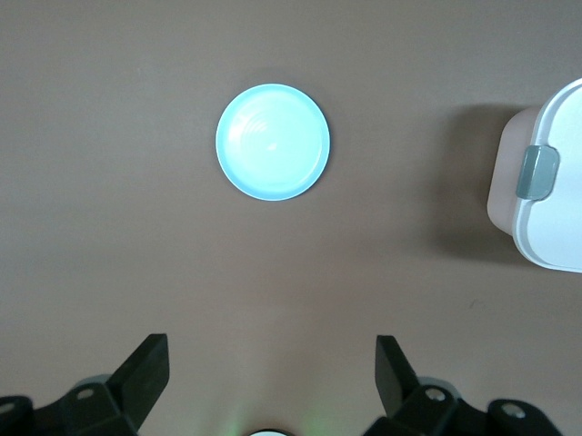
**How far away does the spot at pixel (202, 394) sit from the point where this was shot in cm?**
69.6

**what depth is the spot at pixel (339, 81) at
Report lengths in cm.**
56.0

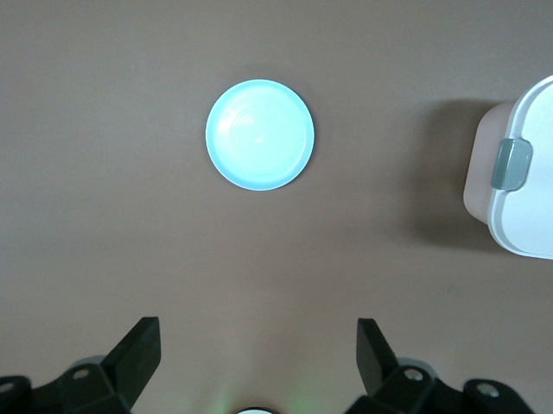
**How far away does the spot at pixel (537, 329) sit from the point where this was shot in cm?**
62.8

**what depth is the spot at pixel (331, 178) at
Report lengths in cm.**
59.4

